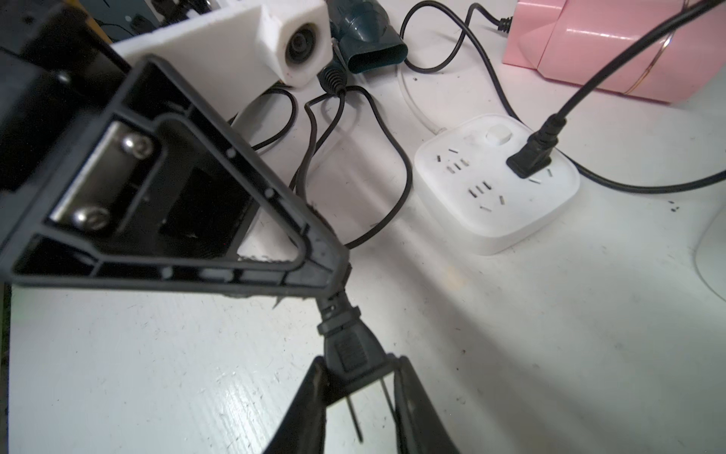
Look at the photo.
Work out whether the spot at x=330, y=359 or the spot at x=468, y=90 is the more distant one. spot at x=468, y=90
Give me the difference in range between the spot at x=425, y=198 and the black two-prong plug near x=354, y=345, the first being farther. Use cm. 12.1
Between the spot at x=167, y=284 and the spot at x=602, y=109, how much farther out is the latter in cm? 16.9
What is the depth value of the spot at x=627, y=125 in cm? 22.9
From this vantage point, how far off is the spot at x=71, y=361 in cm? 19.3
distance the black two-prong plug near x=354, y=345 and the spot at x=167, y=284
Use cm. 5.9
